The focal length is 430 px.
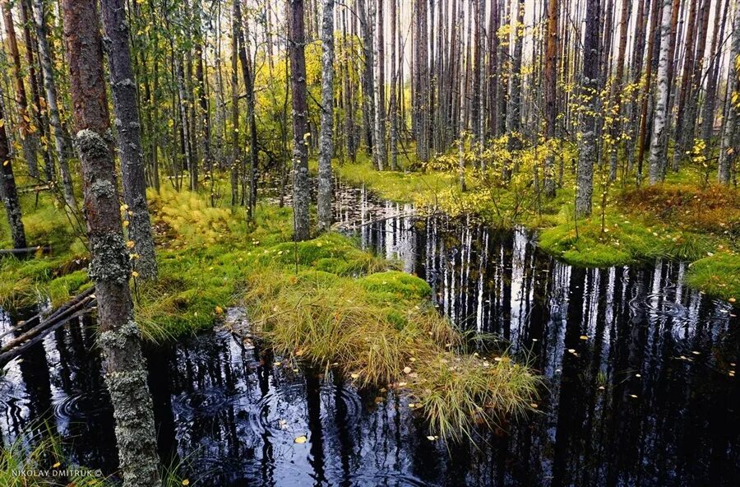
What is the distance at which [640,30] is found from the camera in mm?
19438

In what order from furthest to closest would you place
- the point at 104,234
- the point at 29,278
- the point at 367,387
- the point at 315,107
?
1. the point at 315,107
2. the point at 29,278
3. the point at 367,387
4. the point at 104,234

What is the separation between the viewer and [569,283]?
8648 millimetres

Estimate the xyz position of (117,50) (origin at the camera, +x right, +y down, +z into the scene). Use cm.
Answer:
(-355, -271, 607)

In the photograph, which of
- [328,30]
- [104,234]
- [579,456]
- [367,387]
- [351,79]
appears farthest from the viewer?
[351,79]

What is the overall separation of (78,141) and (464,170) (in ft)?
49.5

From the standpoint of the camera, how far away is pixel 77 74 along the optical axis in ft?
7.24

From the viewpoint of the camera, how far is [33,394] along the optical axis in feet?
16.8

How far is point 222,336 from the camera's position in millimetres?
6613

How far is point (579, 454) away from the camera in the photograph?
414cm

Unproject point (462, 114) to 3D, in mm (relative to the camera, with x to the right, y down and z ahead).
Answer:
(7717, -10735, 36062)

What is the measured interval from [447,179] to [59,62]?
49.6 ft

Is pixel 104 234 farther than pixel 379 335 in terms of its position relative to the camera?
No

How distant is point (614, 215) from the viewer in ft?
40.2

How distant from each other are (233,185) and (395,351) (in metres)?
9.08

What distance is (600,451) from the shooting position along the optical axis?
417 cm

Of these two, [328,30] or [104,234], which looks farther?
[328,30]

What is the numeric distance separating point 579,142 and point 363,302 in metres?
8.30

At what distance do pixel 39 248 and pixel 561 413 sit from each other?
1027 cm

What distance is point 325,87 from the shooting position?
425 inches

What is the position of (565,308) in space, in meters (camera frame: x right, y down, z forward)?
(3.37, 1.13, 7.46)

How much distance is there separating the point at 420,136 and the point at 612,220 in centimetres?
1826
